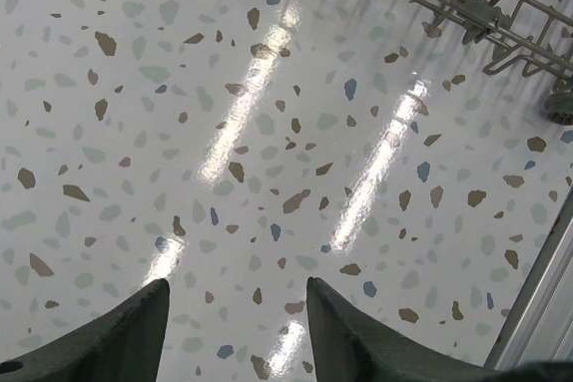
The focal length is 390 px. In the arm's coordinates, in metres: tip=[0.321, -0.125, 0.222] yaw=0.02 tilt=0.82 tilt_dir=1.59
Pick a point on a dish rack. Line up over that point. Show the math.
Dish rack: pixel (473, 8)
Going straight down, the gripper lands at: (248, 243)
Offset right in the image: about 0.164 m
Offset up in the image: about 0.177 m
Image right, in the arm's axes = (cos(yaw), sin(yaw)) = (cos(0.02), sin(0.02)) = (1.000, 0.020)
Image up, in the arm's axes = (-sin(yaw), cos(yaw)) = (-0.020, 1.000)
Move = offset right * image right + offset up * image up = 0.164 * (1.000, 0.020) + 0.177 * (-0.020, 1.000) = (0.160, 0.180) m
Goal = tip + move = (0.321, -0.125) + (0.160, 0.180) = (0.481, 0.055) m
Length of the move = sqrt(0.160^2 + 0.180^2) = 0.241 m
Already lined up (within 0.02 m)? 0.241 >= 0.02, so no
